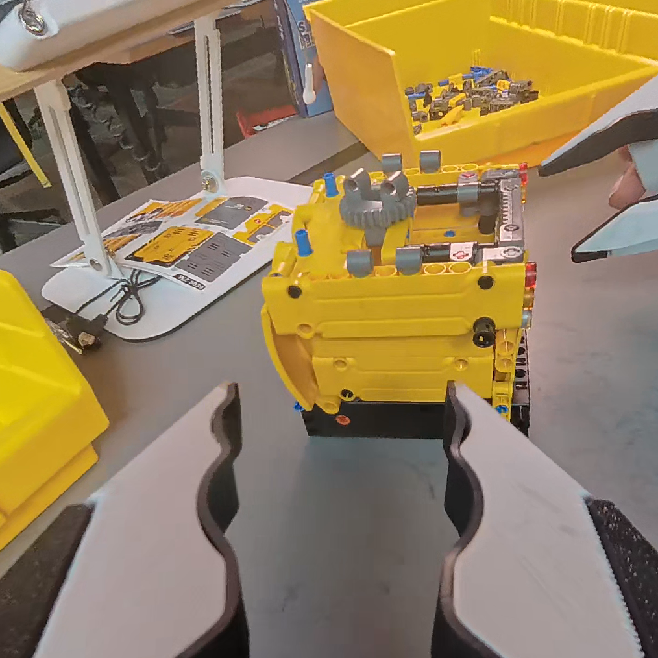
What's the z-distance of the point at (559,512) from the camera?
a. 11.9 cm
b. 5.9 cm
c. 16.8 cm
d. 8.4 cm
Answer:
d. 8.4 cm
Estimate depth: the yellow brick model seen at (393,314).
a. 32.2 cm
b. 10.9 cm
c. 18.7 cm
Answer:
c. 18.7 cm
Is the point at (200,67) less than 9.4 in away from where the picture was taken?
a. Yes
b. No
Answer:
b. No
